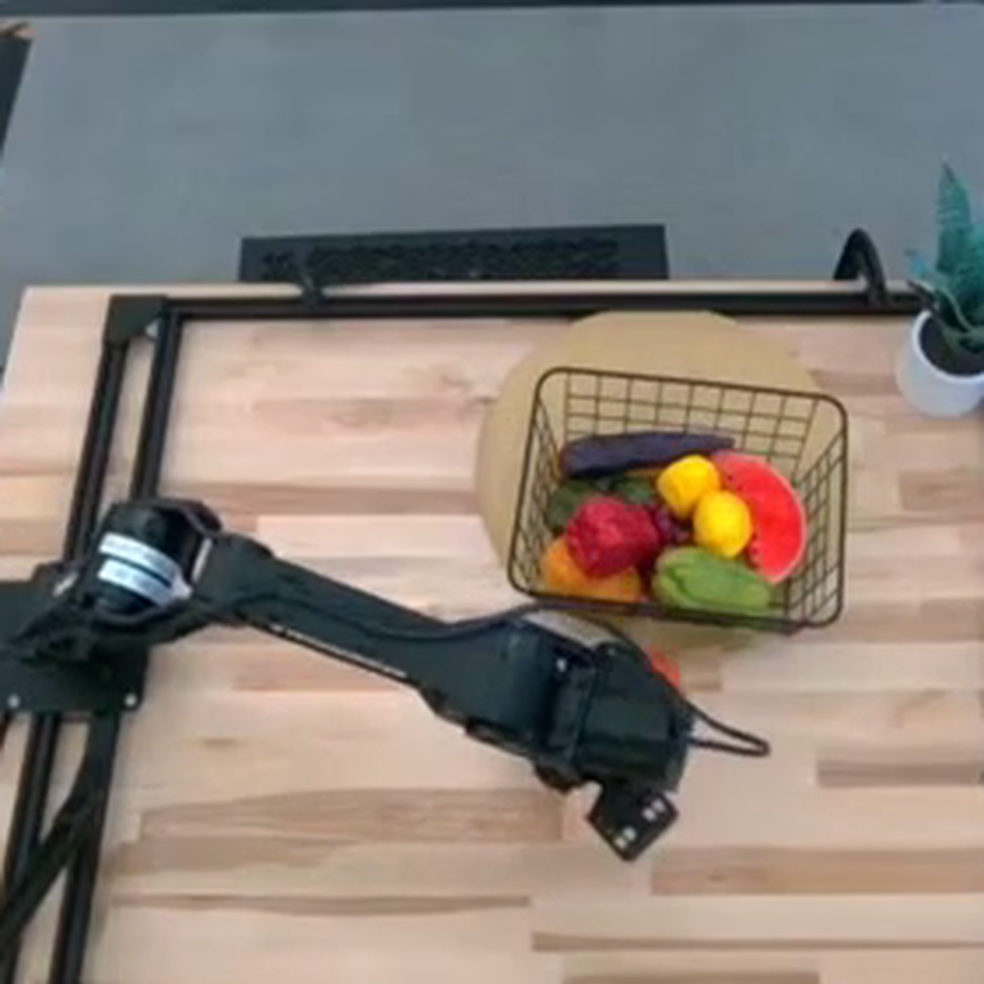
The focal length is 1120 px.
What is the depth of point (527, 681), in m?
0.706
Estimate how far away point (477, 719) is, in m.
0.690
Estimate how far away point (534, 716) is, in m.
0.706
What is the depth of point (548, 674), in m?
0.720
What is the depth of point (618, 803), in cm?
82.6
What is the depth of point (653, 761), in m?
0.728
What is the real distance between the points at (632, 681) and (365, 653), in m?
0.243
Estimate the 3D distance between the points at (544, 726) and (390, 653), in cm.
13.1
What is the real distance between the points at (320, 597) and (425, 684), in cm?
8.5
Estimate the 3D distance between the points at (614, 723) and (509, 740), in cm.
7.3
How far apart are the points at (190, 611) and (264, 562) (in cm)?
5.1
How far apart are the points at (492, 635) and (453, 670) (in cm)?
3.3
